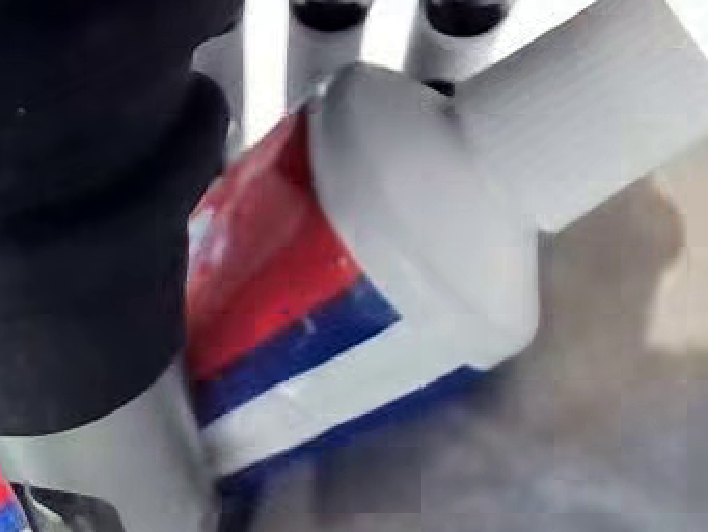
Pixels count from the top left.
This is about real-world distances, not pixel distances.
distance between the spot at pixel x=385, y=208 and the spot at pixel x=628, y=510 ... 5.5cm
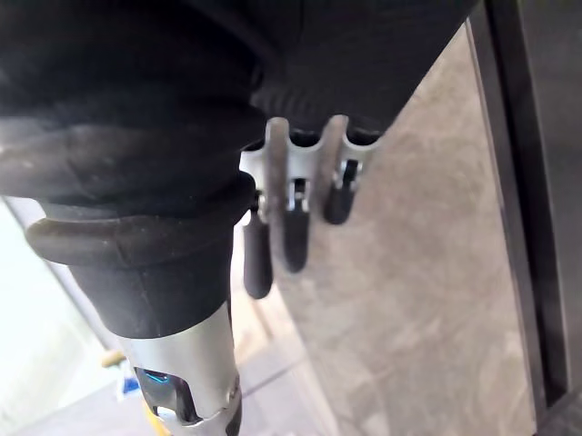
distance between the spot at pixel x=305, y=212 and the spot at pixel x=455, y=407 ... 22.5cm
